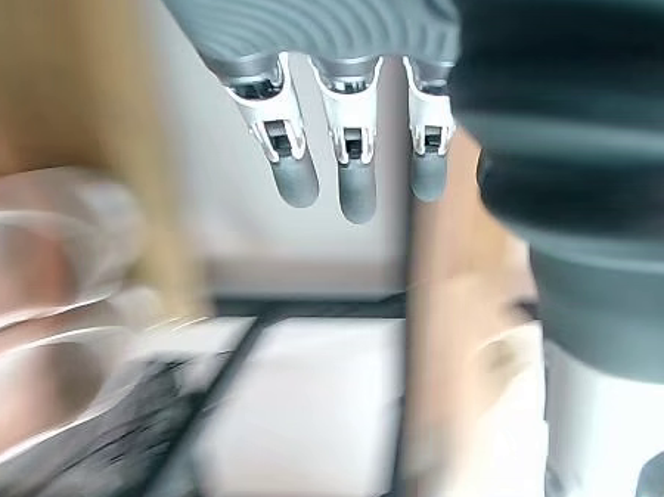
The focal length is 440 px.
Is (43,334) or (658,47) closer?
(658,47)

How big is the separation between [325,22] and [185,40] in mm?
411

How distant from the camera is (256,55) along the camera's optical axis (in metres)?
0.077

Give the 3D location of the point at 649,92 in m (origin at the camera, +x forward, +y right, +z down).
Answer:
(0.036, 0.028, -0.014)

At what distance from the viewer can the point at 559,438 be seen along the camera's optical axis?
0.231 ft

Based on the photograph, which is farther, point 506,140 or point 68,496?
point 68,496

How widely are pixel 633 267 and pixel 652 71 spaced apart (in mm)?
20

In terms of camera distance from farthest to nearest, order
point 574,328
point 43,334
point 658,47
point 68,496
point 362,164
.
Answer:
point 43,334
point 68,496
point 362,164
point 574,328
point 658,47

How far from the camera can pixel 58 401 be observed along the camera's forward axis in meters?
0.388

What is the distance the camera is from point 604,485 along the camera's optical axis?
0.071 meters

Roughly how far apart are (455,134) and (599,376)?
14.4 centimetres

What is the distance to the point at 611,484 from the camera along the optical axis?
0.070 m

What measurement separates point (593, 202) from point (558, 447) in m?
0.050

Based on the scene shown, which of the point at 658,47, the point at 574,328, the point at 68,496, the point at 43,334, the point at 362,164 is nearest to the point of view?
the point at 658,47

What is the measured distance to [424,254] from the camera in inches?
8.20

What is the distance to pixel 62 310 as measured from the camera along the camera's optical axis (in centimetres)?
36.4

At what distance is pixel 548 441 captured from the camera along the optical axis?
7.6 centimetres

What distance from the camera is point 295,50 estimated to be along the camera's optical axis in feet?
0.239

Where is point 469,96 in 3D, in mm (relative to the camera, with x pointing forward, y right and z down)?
(48, 15, -17)

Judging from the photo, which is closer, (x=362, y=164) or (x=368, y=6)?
(x=368, y=6)

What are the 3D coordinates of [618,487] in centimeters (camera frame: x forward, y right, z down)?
(7.0, 5.0, 4.2)

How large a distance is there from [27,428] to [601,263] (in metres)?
0.430
